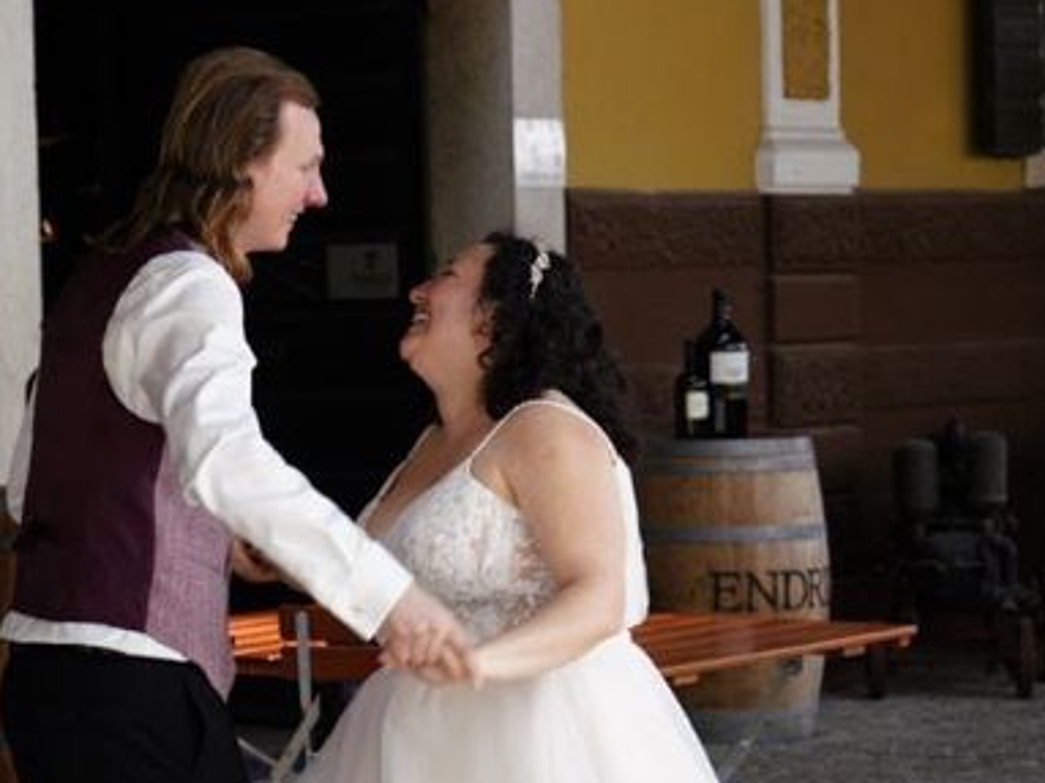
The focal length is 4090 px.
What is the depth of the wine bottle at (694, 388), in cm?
1219.5
